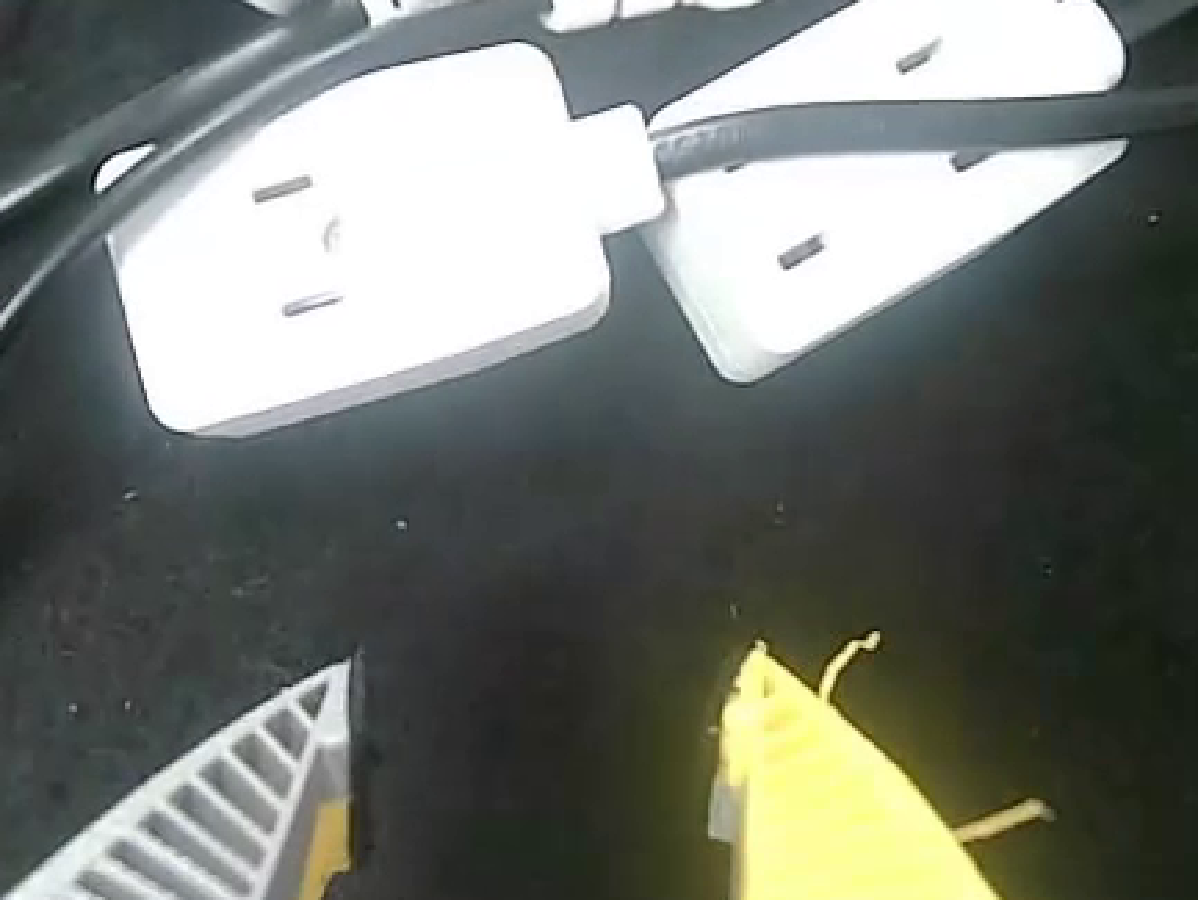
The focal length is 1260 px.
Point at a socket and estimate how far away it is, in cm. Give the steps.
Position in the image: (369, 242)
Edges: (123, 307), (631, 163)
Apparent size = √((631 - 123)² + (307 - 163)²) = 528 px
Physical size ≈ 5.5 cm
Distance from the camera = focal length · physical size / apparent size = 1260 · 5.5 / 528 = 13.1 cm
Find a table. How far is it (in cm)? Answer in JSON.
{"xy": [1185, 713], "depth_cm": 15.5}
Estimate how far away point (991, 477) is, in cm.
15.6
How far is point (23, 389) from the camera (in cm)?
15.3
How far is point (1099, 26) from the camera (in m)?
0.138
